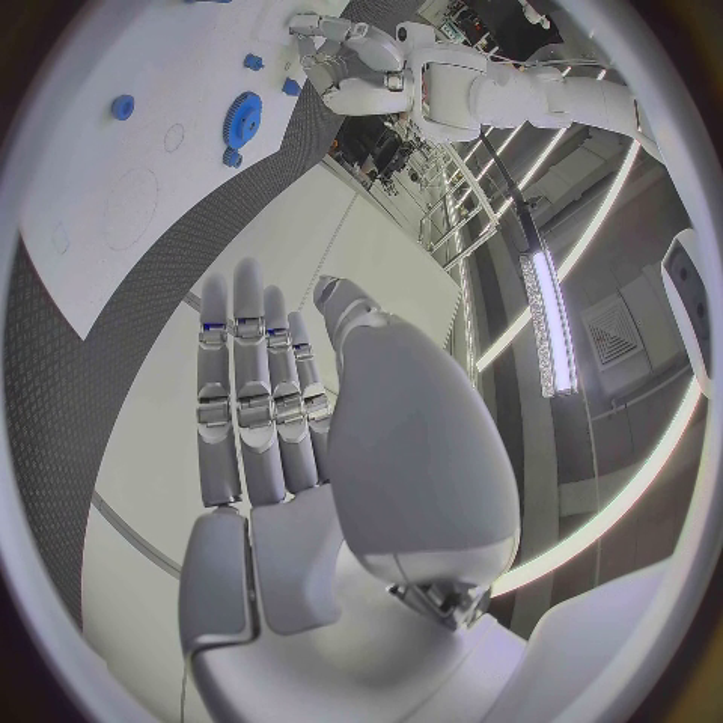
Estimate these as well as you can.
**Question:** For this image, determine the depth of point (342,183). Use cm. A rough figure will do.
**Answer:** Approx. 113 cm.

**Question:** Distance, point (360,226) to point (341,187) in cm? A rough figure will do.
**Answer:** Approx. 25 cm.

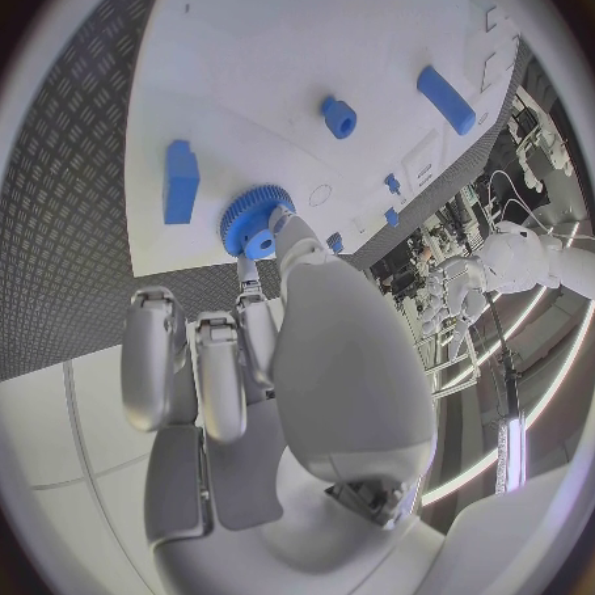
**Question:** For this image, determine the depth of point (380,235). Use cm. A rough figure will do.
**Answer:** Approx. 39 cm.

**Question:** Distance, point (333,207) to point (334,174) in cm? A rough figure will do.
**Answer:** Approx. 5 cm.

